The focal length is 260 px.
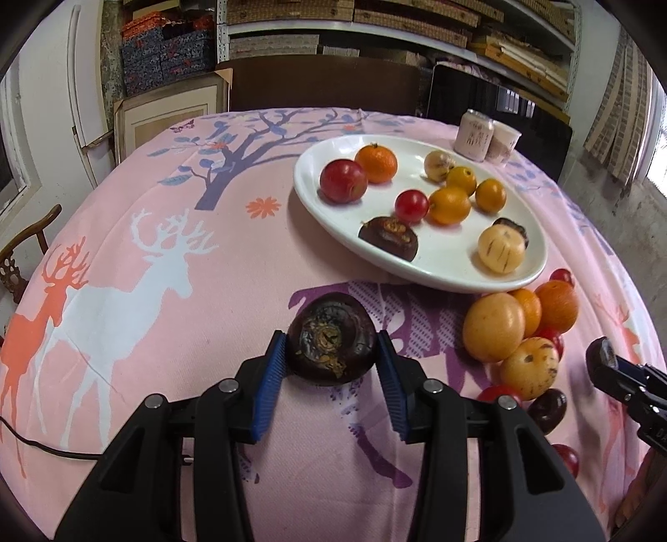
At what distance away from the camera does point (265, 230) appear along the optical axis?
20.7cm

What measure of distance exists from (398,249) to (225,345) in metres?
0.122

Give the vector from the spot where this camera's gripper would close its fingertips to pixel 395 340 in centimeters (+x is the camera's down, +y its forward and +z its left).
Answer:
(0.5, 1.9, -4.1)

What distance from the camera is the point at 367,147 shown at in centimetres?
23.9

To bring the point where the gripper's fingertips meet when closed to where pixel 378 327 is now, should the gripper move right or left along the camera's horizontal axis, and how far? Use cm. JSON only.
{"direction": "right", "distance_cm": 3.1}

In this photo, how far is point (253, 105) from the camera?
89.6 centimetres

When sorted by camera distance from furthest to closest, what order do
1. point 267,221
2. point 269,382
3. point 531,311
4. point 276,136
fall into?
point 276,136 → point 267,221 → point 531,311 → point 269,382

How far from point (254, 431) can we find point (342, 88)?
1.182m

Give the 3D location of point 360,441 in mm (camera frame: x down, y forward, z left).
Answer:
(84, 109, -16)

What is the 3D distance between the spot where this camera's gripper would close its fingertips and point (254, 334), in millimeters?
47

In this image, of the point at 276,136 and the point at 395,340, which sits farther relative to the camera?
the point at 276,136

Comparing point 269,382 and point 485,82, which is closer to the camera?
point 269,382

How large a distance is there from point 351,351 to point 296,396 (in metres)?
0.044

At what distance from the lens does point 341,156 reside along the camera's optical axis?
26.8 centimetres

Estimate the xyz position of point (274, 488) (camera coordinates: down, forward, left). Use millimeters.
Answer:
(102, 89, 26)

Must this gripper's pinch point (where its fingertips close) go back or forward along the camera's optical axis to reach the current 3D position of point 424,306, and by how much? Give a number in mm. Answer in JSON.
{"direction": "forward", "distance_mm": 36}

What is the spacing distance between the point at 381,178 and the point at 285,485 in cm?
26.3

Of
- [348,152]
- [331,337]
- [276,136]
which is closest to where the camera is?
[331,337]

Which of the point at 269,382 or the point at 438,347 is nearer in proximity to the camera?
the point at 269,382

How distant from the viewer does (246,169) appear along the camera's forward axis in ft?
0.911

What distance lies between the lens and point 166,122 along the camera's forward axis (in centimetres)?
83.9

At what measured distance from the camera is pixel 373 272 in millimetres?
185

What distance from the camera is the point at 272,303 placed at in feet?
0.530

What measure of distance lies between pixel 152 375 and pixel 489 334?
197 mm

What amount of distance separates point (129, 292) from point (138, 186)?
0.592ft

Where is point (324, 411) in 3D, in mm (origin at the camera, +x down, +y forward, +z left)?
(71, 119, 3)

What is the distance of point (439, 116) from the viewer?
2220mm
